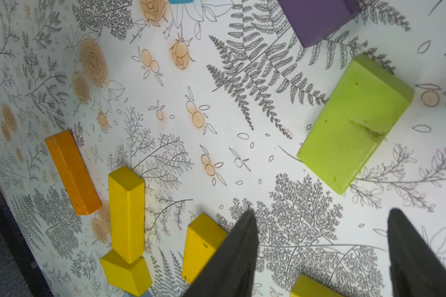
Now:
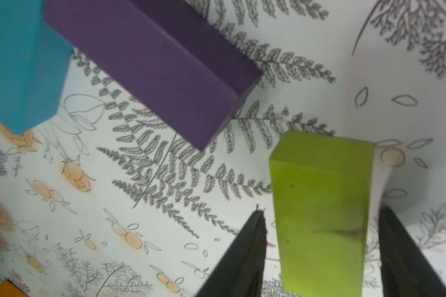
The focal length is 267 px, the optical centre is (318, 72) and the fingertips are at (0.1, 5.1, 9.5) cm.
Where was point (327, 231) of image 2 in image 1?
[358, 125]
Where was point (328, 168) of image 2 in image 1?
[387, 83]
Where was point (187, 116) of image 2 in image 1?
[307, 18]
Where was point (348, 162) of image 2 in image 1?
[401, 86]
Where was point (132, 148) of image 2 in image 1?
[236, 42]
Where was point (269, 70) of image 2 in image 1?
[365, 11]
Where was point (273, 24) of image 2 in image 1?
out of view
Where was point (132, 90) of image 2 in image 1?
out of view
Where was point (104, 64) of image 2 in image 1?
out of view
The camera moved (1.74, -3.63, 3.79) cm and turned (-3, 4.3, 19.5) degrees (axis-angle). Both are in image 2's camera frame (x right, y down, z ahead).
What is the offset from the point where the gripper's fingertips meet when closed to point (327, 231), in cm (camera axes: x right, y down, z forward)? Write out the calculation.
Match in image 1: (358, 125)
Lens distortion: small
Without the rotation = (358, 125) rotated by (3, -4.3, -19.5) degrees = (351, 98)
Parallax in y = 98 - 231 = -133 px
Pixels from centre = 98 - 72 = 26 px
Depth = (focal length * move down - pixels from centre * move ahead) / parallax = (267 * (-3.63) - 26 * 3.79) / (-133) = (-969.21 - 98.54) / (-133) = -1067.75 / (-133) = 8.0 cm
Right of the camera ~ 0.3 cm
Down from the camera ~ 4.5 cm
Offset = (right, down, depth) - fingertips = (0.3, 4.5, 8.0) - (0.1, 5.1, 9.5) = (0.2, -0.6, -1.5) cm
Between the fingers? maybe
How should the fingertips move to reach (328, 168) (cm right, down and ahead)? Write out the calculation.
Match in image 1: (387, 83)
Lens distortion: small
Without the rotation = (387, 83) rotated by (3, -4.3, -19.5) degrees = (364, 49)
Parallax in y = 49 - 168 = -119 px
Pixels from centre = 49 - 72 = -23 px
Depth = (focal length * move down - pixels from centre * move ahead) / parallax = (267 * (-3.63) - (-23) * 3.79) / (-119) = (-969.21 - (-87.17)) / (-119) = -882.04 / (-119) = 7.4 cm
Right of the camera ~ 0.3 cm
Down from the camera ~ 2.5 cm
Offset = (right, down, depth) - fingertips = (0.3, 2.5, 7.4) - (0.1, 5.1, 9.5) = (0.2, -2.6, -2.1) cm
Between the fingers? no
